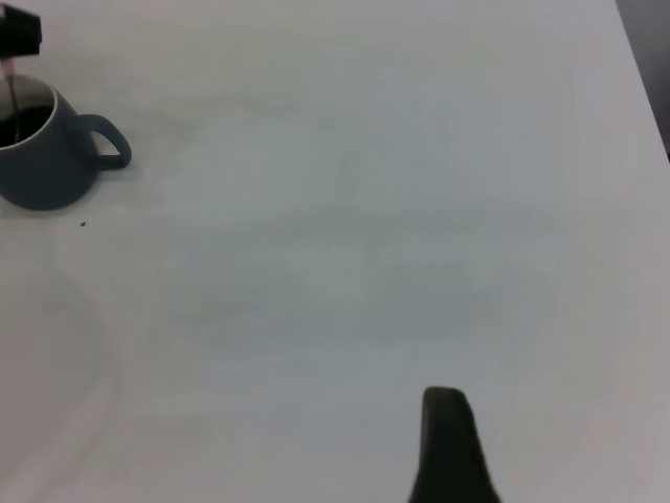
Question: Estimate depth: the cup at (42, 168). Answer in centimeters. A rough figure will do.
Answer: From the lens, the cup at (42, 168) is about 52 centimeters away.

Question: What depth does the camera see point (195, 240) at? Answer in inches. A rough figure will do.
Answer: Along the camera's viewing axis, point (195, 240) is 22 inches out.

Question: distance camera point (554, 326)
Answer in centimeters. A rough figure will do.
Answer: Looking through the camera, point (554, 326) is about 51 centimeters away.

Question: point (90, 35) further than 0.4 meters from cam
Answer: Yes

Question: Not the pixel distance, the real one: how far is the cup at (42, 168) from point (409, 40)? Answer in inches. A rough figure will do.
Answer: The direct distance between the cup at (42, 168) and point (409, 40) works out to 15 inches.

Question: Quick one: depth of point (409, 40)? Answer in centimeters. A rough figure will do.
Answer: The distance from the camera to point (409, 40) is 66 centimeters.

